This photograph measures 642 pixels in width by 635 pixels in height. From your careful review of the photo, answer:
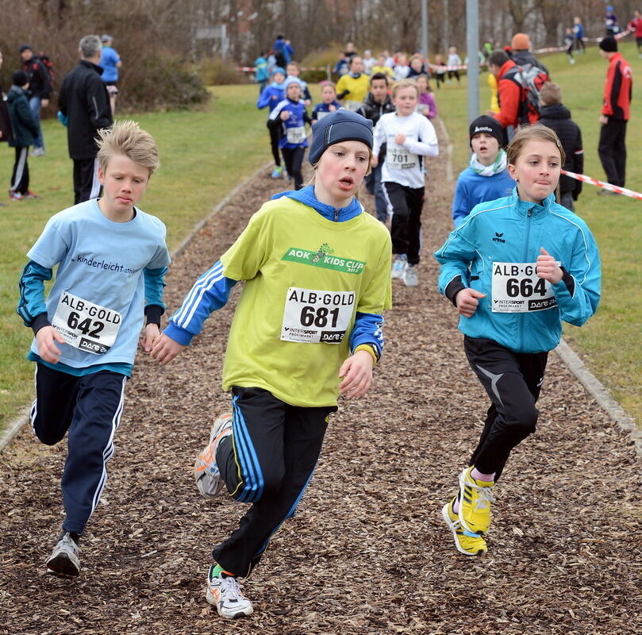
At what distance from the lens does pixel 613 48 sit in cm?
1509

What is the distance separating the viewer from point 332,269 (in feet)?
12.8

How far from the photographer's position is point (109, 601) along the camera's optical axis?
4.05 metres

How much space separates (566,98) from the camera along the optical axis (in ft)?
112

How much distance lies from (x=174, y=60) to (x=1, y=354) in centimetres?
2824

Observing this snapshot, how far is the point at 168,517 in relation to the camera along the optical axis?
4.95 metres

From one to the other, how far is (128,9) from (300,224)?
100ft

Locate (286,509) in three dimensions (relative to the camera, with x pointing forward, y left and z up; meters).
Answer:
(3.89, 0.14, -0.76)

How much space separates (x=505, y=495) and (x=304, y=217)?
2.21 meters

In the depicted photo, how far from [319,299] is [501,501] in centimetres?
194

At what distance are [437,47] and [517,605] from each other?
231 ft

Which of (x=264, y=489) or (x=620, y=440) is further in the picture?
(x=620, y=440)

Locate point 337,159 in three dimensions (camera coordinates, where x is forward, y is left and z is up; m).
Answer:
(3.88, -0.07, 0.62)

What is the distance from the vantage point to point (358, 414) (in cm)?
667

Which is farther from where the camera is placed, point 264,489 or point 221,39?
point 221,39

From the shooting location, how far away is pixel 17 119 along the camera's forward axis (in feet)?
52.9

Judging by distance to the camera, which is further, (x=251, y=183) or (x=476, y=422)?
(x=251, y=183)

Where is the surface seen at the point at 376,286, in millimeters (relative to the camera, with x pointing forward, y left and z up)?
(4070, -229, 126)

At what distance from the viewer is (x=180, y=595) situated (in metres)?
4.11

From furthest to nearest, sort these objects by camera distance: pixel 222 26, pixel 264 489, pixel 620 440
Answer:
1. pixel 222 26
2. pixel 620 440
3. pixel 264 489

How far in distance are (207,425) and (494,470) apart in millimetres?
2344

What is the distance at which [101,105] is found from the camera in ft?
41.6

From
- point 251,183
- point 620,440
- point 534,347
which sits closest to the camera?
point 534,347
